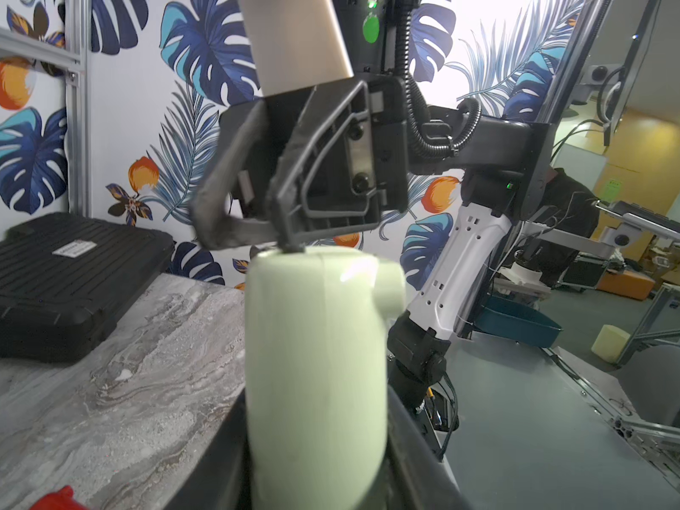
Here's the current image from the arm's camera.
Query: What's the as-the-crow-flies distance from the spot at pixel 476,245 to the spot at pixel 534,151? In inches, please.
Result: 5.3 in.
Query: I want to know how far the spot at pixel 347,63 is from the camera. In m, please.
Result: 0.135 m.
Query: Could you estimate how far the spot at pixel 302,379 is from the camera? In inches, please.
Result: 2.6 in.
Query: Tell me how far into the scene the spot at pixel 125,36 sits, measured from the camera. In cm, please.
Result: 54.4 cm.
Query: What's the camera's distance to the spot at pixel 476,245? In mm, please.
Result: 443 mm.
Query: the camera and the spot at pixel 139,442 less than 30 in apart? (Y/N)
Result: Y.
